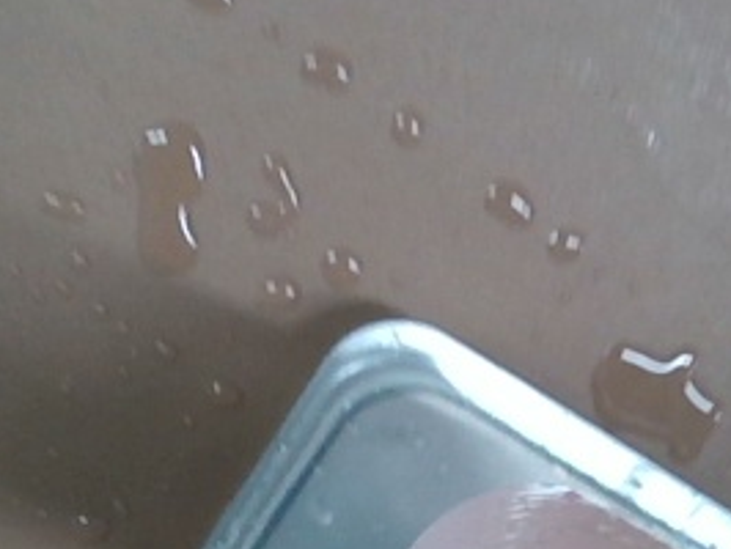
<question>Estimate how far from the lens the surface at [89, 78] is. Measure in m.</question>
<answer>0.256 meters</answer>
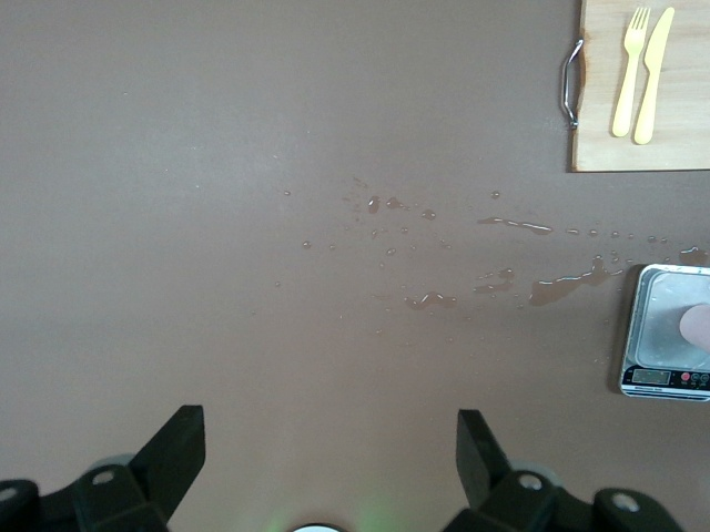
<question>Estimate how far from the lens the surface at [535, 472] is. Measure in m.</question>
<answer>0.114 meters</answer>
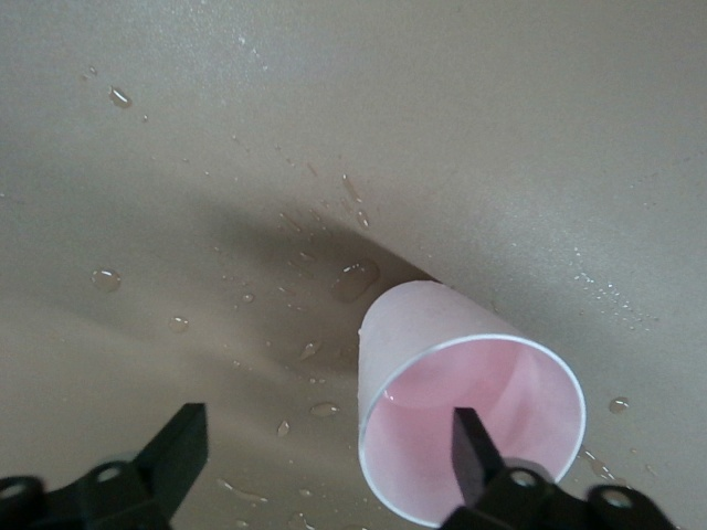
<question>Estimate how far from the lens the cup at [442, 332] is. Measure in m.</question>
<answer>0.140 meters</answer>
